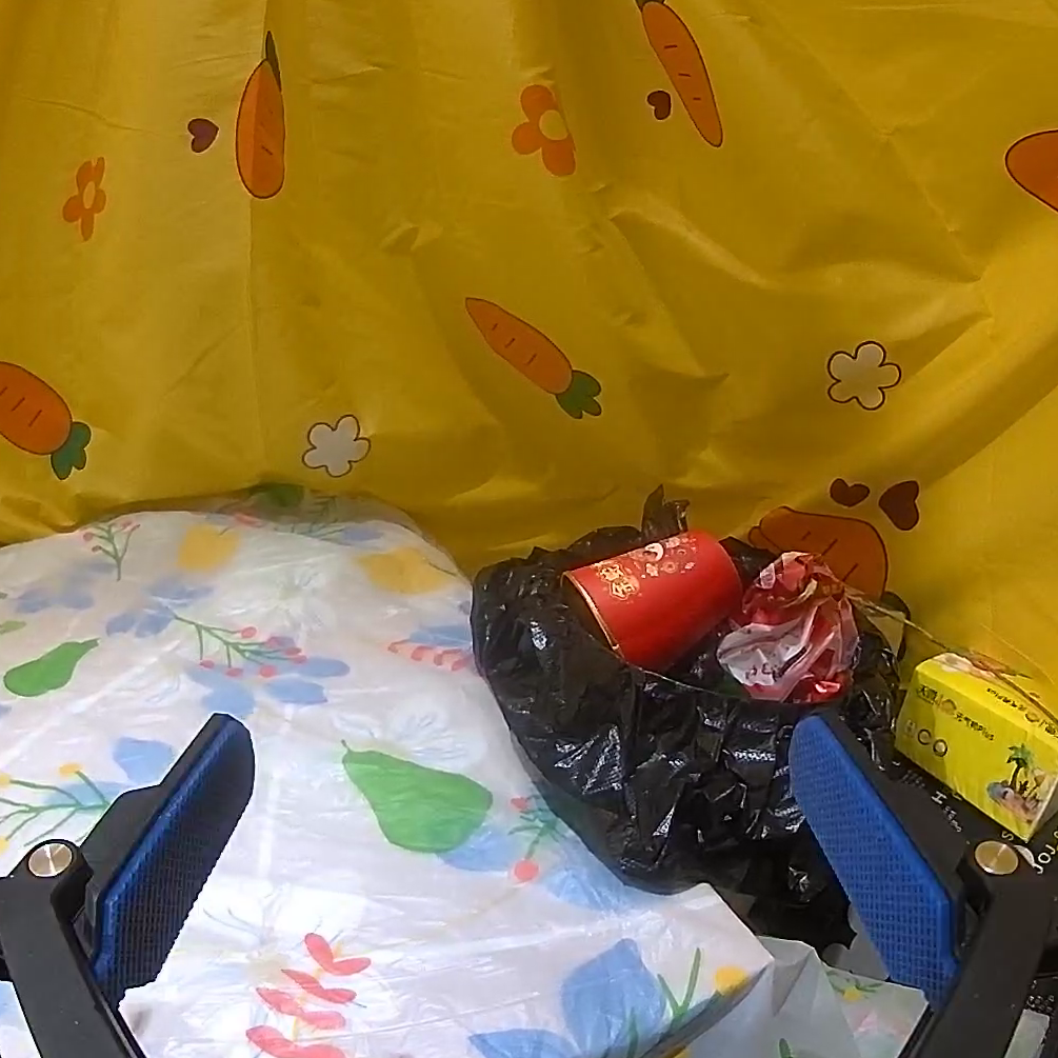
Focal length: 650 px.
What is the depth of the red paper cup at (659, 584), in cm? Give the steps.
Physical span ≈ 6.1 cm
Endpoints: (636, 549), (697, 642)
Span in pixels = √((697 − 636)² + (642 − 549)²) = 111 px
Depth = focal length × physical span ÷ span in pixels = 650 × 6.1 ÷ 111 = 35.7 cm
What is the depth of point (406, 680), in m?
0.396
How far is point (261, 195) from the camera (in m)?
0.460
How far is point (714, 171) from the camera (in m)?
0.465
